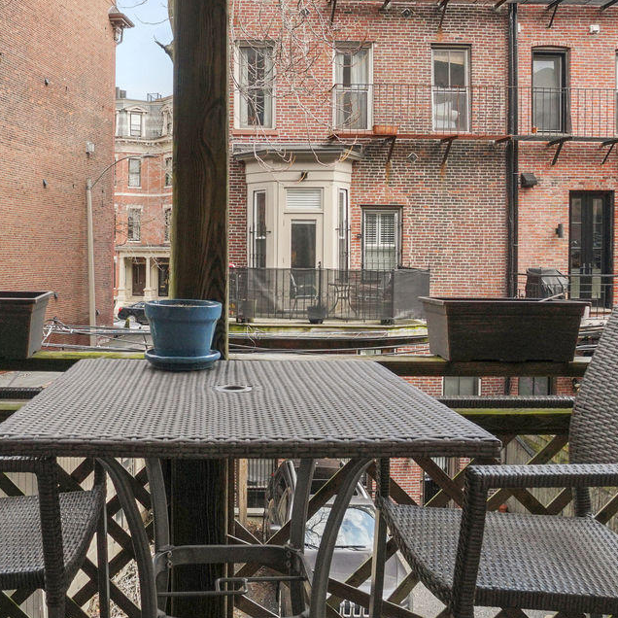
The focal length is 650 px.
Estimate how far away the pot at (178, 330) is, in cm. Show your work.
Edge pixels: (144, 311), (221, 311)
True size ≈ 18.8 cm
Apparent size = 221 - 144 = 77 px
Depth = focal length × true size / apparent size = 650 × 18.8 / 77 = 158.7 cm
